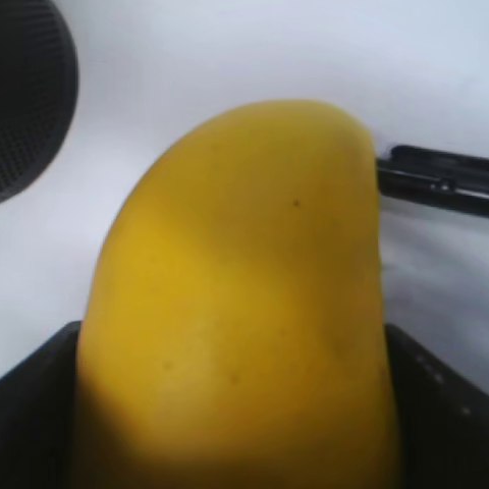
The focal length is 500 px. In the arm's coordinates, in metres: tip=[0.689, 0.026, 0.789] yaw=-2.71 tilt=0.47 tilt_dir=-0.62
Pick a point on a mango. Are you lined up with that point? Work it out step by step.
Mango: at (239, 295)
Spot straight below the gripper: (230, 374)
Gap right in the picture ≈ 0.012 m
Gap up in the picture ≈ 0.023 m
Picture right, in the arm's axes = (cos(yaw), sin(yaw)) = (cos(-2.71), sin(-2.71)) = (-0.908, -0.418)
Picture up, in the arm's axes = (-sin(yaw), cos(yaw)) = (0.418, -0.908)
Move = gap right * picture right + gap up * picture up = 0.012 * (-0.908, -0.418) + 0.023 * (0.418, -0.908) = (-0.001, -0.026) m
New position = tip + move = (0.689, 0.026) + (-0.001, -0.026) = (0.688, 0.000) m
Length of the move = sqrt((-0.001)^2 + (-0.026)^2) = 0.026 m
Lined up (within 0.02 m)? 0.026 >= 0.02, so no
